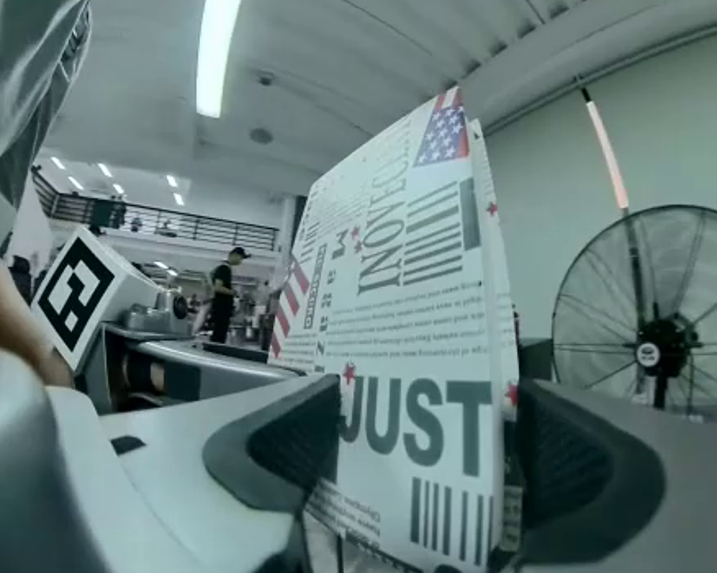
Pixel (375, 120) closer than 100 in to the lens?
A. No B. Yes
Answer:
B.
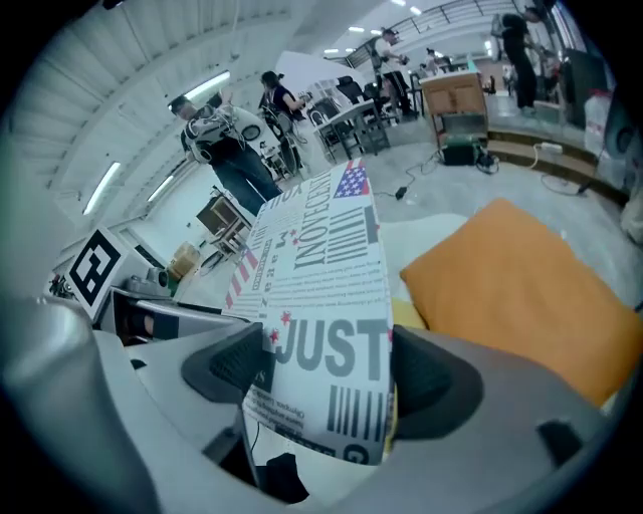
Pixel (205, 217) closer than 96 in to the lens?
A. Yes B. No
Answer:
A.
